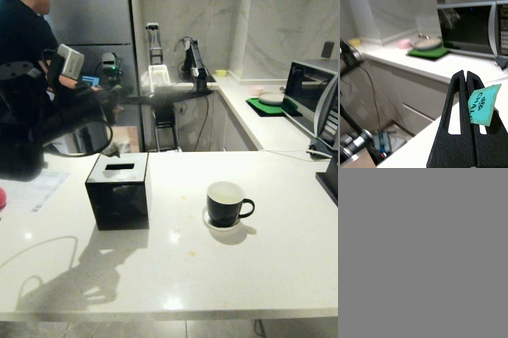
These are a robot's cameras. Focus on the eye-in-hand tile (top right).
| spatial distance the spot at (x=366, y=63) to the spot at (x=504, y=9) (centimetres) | 121 |
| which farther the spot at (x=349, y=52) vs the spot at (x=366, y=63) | spot at (x=366, y=63) |
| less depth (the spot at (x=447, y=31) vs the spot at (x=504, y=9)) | spot at (x=504, y=9) |
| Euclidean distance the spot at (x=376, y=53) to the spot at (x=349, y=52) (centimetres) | 19 |
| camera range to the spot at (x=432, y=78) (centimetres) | 102 |
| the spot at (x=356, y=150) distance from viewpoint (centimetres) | 113 |
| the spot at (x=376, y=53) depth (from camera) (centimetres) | 148 |
